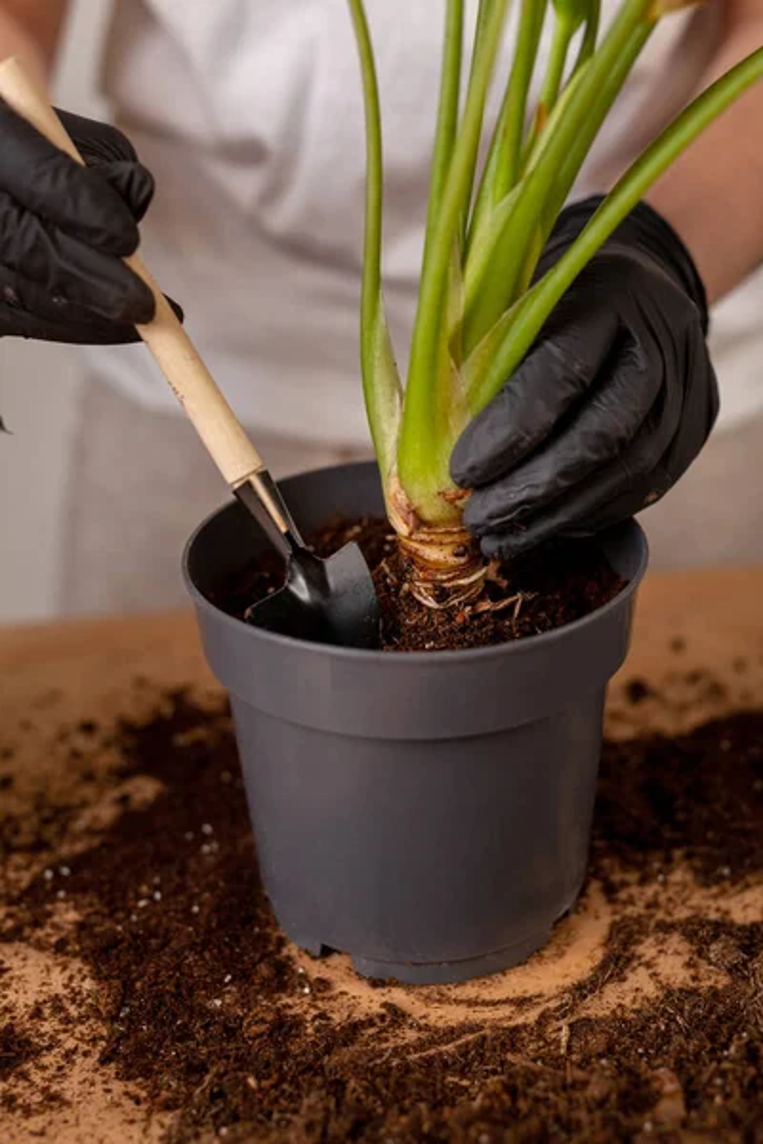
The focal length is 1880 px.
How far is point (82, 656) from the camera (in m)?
0.768
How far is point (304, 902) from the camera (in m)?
0.595
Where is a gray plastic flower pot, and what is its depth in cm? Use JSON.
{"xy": [414, 765], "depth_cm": 55.1}
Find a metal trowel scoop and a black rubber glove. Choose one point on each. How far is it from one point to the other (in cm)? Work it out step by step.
Metal trowel scoop: pixel (311, 580), depth ≈ 57.5 cm
Black rubber glove: pixel (596, 395), depth ≈ 56.3 cm
Offset across the image ≈ 10.2 cm
Depth offset = 57.5 - 56.3 = 1.2 cm
Total distance = √(offset across the image² + depth offset²) = √(10.2² + 1.2²) = 10.3 cm
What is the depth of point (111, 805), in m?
0.681
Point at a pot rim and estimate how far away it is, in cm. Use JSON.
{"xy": [401, 653], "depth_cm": 53.0}
